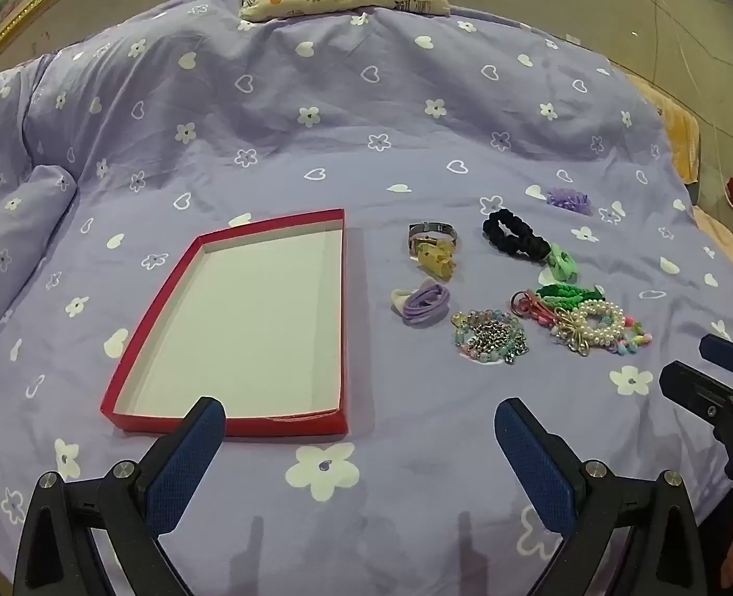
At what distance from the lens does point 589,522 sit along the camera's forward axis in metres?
0.044

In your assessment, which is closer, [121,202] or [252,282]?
[252,282]

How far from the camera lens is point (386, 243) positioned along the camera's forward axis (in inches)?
14.88

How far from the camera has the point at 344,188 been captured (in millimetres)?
471

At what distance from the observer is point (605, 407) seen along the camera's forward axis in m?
0.180

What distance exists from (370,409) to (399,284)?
14.5 cm

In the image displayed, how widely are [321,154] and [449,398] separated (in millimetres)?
481

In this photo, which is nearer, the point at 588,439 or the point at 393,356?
the point at 588,439

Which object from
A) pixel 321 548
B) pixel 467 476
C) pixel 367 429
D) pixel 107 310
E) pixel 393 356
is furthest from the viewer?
pixel 107 310

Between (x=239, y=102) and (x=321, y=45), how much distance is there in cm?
19.7

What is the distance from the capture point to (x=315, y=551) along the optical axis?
5.04 inches

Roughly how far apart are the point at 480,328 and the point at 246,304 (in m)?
0.229

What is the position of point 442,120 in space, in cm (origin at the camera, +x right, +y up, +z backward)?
(14.9, 34.8, -55.3)

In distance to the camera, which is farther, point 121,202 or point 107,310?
point 121,202

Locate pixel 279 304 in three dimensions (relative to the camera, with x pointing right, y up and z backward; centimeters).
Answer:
(-8.6, -0.6, -31.2)

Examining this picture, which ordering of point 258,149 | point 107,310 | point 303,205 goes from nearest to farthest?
point 107,310 → point 303,205 → point 258,149

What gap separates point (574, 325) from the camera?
24.8 centimetres

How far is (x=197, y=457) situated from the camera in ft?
0.262

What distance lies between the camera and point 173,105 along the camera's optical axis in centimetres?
45.5

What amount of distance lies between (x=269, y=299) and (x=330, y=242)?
111 mm

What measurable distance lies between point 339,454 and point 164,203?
534 millimetres

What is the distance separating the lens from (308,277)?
13.40 inches

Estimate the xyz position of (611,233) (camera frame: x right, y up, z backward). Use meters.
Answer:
(0.365, 0.099, -0.373)
